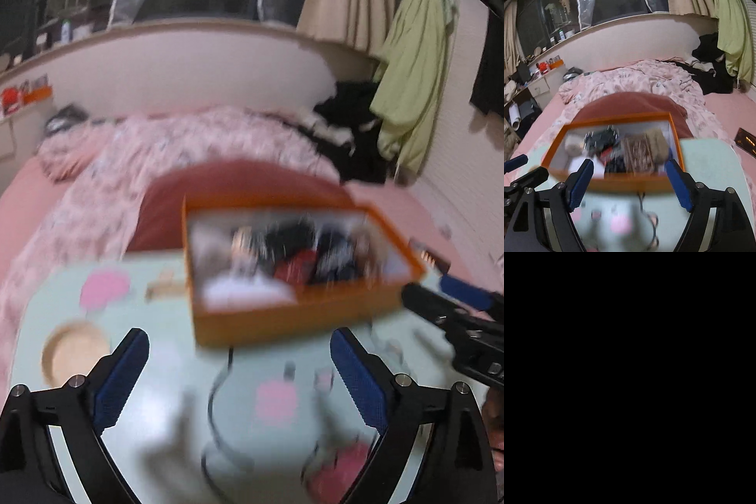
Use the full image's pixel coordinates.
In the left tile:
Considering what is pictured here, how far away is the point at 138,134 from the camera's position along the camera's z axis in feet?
1.884

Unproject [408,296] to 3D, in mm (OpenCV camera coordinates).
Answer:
(136, 36, 172)

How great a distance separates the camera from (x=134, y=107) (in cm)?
96.9

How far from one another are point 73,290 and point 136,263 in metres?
0.082

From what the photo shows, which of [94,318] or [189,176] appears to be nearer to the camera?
[94,318]

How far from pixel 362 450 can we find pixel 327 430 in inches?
1.62

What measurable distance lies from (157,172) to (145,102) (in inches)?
32.85

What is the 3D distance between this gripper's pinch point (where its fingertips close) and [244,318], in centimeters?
2.8

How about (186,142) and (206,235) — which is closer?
(206,235)

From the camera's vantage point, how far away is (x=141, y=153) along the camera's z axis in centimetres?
54.5

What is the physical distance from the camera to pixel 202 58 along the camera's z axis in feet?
2.860

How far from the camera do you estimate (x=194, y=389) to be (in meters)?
0.162

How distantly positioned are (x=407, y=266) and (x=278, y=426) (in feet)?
0.691

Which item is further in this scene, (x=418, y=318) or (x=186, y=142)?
(x=186, y=142)

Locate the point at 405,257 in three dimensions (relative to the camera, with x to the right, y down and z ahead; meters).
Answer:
(0.175, 0.004, 0.232)

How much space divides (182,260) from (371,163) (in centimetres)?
104.6

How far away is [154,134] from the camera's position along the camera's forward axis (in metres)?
0.588

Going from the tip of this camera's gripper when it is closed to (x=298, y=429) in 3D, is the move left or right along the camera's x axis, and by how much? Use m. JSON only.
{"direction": "right", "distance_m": 0.046}

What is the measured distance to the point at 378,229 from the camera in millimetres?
265

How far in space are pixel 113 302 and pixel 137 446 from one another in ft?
0.455

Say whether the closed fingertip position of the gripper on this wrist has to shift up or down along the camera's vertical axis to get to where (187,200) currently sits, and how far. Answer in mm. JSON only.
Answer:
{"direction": "up", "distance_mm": 91}

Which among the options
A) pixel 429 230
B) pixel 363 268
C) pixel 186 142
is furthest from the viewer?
pixel 429 230

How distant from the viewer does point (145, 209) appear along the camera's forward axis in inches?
11.50

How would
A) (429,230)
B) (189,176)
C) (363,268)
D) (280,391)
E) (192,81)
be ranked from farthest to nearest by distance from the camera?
(192,81) > (429,230) > (189,176) > (363,268) > (280,391)

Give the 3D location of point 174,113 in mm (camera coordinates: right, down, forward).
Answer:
(-390, -734, 1050)

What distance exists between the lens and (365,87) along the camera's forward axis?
0.906m

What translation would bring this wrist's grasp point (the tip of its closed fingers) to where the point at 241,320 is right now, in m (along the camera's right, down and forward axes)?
(0.000, 0.006, 0.029)
